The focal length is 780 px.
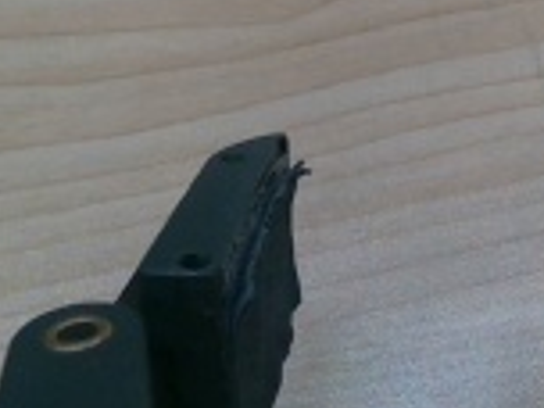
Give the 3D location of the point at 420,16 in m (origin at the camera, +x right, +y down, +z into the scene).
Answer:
(0.035, -0.044, 0.177)

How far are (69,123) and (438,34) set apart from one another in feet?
0.274

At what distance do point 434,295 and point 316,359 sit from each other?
25mm

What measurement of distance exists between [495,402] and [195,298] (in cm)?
8.2

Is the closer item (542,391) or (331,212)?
(542,391)

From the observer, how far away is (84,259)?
0.159m

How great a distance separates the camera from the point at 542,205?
15.3 centimetres

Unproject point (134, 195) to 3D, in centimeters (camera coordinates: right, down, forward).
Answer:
(-2.7, -0.2, 16.4)

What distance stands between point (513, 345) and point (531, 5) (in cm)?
8.2

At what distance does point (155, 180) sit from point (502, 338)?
0.076 metres

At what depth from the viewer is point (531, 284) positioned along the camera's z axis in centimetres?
14.6

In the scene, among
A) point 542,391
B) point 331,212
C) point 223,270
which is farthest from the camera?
point 331,212

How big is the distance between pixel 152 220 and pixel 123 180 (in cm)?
1.1

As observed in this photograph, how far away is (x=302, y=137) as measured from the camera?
0.166 metres

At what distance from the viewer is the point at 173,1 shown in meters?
0.185

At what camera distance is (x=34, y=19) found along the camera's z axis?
18.7 cm

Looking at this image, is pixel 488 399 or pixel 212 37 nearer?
pixel 488 399

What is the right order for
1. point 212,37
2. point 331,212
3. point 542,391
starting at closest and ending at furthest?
1. point 542,391
2. point 331,212
3. point 212,37

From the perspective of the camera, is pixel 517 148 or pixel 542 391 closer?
pixel 542 391

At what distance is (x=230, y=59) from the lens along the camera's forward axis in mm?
176

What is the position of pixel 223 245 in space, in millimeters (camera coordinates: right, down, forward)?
(-5, 4, 80)

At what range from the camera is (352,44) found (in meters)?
0.175

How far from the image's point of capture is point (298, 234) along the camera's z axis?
6.15 inches
